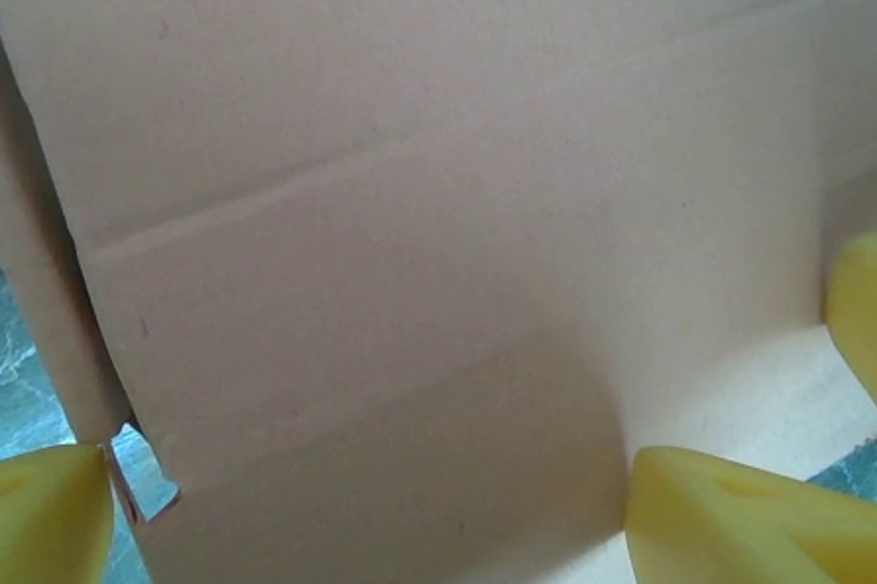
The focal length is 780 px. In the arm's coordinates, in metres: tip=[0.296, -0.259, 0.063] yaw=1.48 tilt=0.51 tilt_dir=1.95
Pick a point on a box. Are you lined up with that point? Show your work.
Box: pixel (425, 93)
Spot straight below the gripper: (366, 480)
Gap right in the image ≈ 0.004 m
Gap up in the image ≈ 0.048 m
Image right, in the arm's axes = (cos(yaw), sin(yaw)) = (cos(1.48), sin(1.48)) = (0.091, 0.996)
Image up, in the arm's axes = (-sin(yaw), cos(yaw)) = (-0.996, 0.091)
Move = gap right * image right + gap up * image up = 0.004 * (0.091, 0.996) + 0.048 * (-0.996, 0.091) = (-0.047, 0.008) m
New position = tip + move = (0.296, -0.259) + (-0.047, 0.008) = (0.249, -0.251) m
Length of the move = sqrt((-0.047)^2 + 0.008^2) = 0.048 m
Lined up (within 0.02 m)? 0.048 >= 0.02, so no
